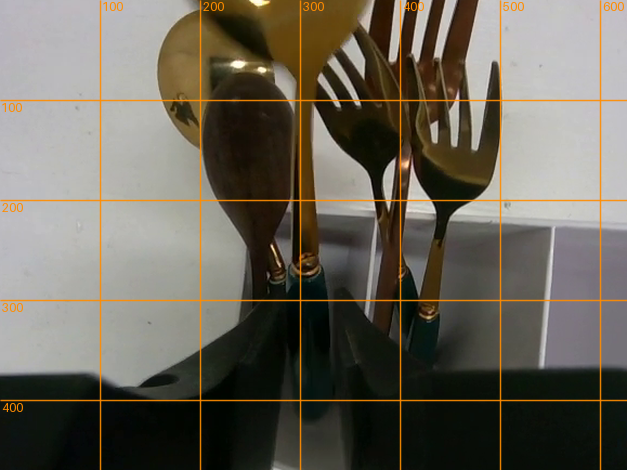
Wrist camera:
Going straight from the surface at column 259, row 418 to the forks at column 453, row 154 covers 8.6 cm.
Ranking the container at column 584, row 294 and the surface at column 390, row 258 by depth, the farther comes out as the container at column 584, row 294.
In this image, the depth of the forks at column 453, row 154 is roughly 11.8 cm.
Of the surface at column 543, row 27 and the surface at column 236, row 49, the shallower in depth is the surface at column 236, row 49.
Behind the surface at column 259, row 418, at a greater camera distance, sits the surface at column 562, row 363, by 13.0 cm.
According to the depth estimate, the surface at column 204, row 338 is 23.3 cm from the camera.
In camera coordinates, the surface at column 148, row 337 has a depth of 23.3 cm.
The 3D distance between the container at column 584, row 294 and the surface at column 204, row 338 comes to 21.2 cm.
